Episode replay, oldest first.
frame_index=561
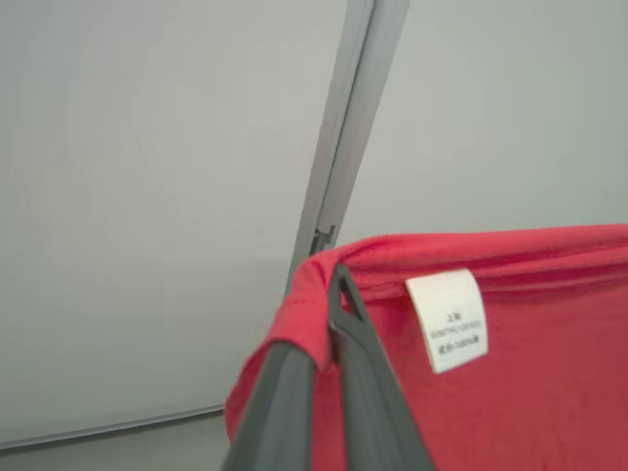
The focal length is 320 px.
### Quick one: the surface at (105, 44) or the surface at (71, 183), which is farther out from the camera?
The surface at (71, 183) is further away.

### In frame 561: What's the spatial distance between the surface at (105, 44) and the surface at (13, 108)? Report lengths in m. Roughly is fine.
About 0.11 m, straight-line.

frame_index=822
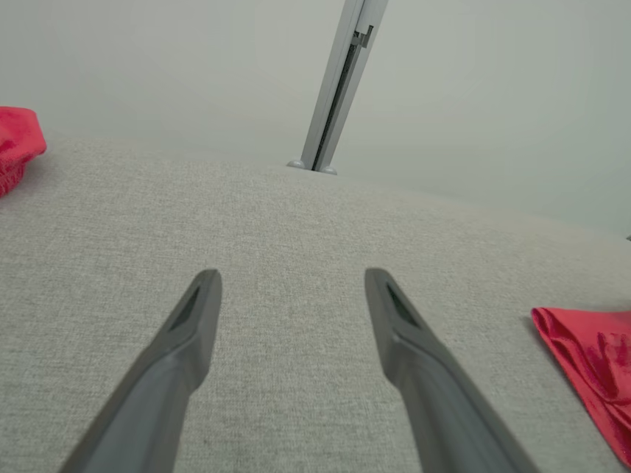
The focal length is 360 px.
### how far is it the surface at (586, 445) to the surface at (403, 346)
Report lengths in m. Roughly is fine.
approx 0.20 m

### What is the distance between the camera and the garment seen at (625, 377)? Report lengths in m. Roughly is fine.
Its depth is about 0.21 m.

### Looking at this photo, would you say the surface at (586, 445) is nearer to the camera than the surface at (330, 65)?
yes

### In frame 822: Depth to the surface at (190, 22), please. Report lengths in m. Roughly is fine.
Close to 0.59 m.

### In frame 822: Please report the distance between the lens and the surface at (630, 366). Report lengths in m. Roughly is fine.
About 0.21 m.

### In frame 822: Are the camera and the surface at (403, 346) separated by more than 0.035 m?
yes

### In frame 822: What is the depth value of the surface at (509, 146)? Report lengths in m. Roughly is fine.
The surface at (509, 146) sits about 0.82 m away.

